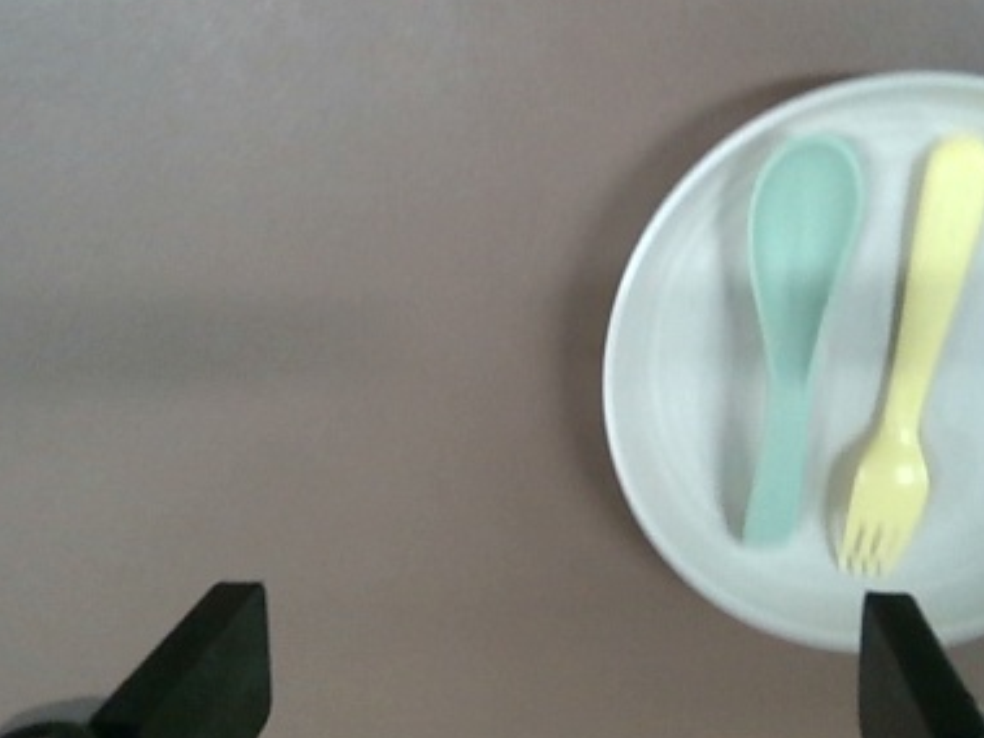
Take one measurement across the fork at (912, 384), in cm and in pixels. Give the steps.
Physical size ≈ 16.1 cm
Edges: (870, 575), (969, 134)
Size in the image = sqrt((969 - 870)^2 + (575 - 134)^2) = 452 px
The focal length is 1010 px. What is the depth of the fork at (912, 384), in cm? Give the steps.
Distance from the camera = focal length * physical size / size in the image = 1010 * 16.1 / 452 = 36.0 cm
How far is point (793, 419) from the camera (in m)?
0.35
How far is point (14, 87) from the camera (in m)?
0.32
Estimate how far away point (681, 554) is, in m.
0.34
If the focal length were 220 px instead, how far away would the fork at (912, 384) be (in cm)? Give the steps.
Distance from the camera = focal length * physical size / size in the image = 220 * 16.1 / 452 = 7.8 cm
